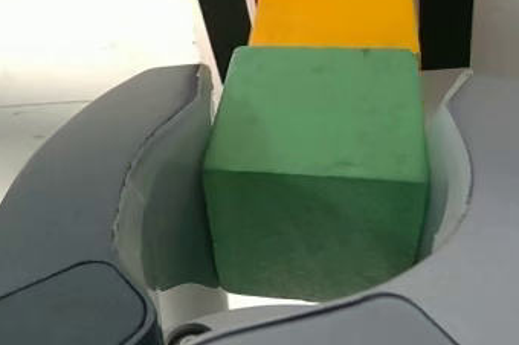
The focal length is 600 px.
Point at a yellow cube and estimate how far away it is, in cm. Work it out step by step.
Location: (361, 6)
Edge pixels: (259, 1), (413, 8)
Span in the image = √((413 − 259)² + (8 − 1)²) = 154 px
True span ≈ 4.0 cm
Depth = focal length × true span ÷ span in the image = 600 × 4.0 ÷ 154 = 15.6 cm
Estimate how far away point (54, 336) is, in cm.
6.7
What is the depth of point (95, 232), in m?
0.078
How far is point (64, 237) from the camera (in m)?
0.079
